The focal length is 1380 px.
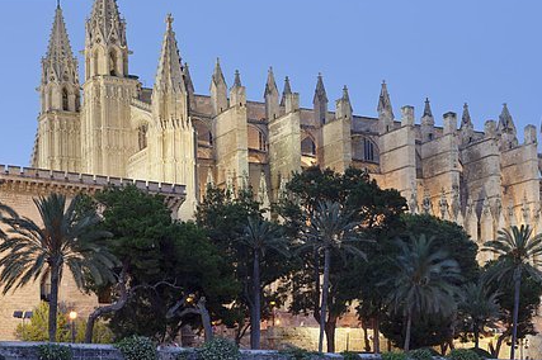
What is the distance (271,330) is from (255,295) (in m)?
15.5

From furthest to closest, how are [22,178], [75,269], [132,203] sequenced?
[22,178], [132,203], [75,269]

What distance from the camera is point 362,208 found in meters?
65.6

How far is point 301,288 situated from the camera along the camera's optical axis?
68094 millimetres

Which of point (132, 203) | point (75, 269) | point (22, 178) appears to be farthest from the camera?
point (22, 178)

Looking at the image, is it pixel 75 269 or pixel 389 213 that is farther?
pixel 389 213

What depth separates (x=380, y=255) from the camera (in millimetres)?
62314

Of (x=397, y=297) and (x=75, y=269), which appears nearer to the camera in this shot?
(x=75, y=269)

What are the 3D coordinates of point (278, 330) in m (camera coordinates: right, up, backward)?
(0.40, -7.87, -72.41)

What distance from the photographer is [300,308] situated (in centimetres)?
6523

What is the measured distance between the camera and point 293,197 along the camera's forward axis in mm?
78708

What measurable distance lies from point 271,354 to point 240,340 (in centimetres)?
2716

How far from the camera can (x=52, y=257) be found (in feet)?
148

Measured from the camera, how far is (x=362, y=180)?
67.3m

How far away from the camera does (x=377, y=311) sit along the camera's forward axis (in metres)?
64.5

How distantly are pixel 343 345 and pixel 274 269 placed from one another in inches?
665

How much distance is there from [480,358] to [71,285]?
2208cm

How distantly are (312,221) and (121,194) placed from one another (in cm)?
823

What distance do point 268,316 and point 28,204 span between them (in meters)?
12.6

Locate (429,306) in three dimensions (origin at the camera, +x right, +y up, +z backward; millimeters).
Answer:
(6584, -5241, -57320)

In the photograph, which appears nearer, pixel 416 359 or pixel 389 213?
pixel 416 359

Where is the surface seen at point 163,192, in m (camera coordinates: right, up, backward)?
(-5.45, -0.61, -69.93)

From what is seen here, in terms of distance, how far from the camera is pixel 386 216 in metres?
65.5
